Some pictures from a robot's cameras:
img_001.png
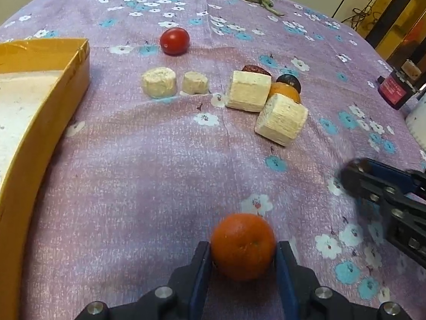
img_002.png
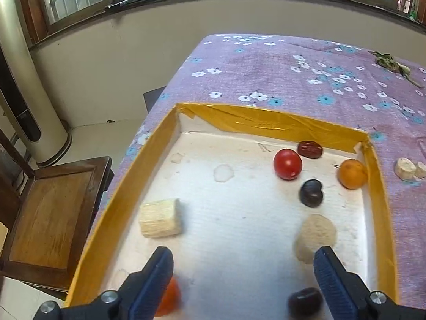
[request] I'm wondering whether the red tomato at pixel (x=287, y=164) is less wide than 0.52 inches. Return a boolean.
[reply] False
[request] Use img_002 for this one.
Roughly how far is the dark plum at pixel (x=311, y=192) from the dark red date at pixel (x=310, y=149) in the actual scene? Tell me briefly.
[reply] My estimate is 2.5 inches.
